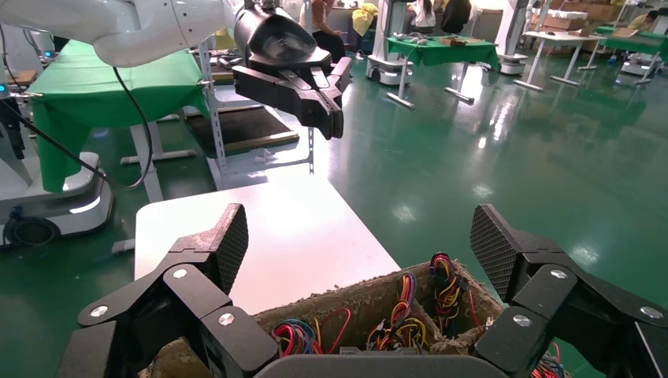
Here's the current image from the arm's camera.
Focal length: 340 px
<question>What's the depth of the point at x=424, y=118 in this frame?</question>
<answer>349 cm</answer>
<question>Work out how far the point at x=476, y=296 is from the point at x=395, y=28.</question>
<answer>413 cm</answer>
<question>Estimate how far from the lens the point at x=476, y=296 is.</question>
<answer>44 cm</answer>
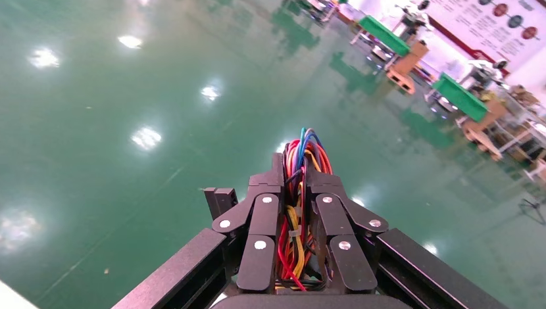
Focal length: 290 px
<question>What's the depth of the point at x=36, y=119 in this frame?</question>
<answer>135 cm</answer>
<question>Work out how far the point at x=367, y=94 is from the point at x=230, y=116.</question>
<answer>253 cm</answer>
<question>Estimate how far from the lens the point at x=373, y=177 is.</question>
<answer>258 cm</answer>
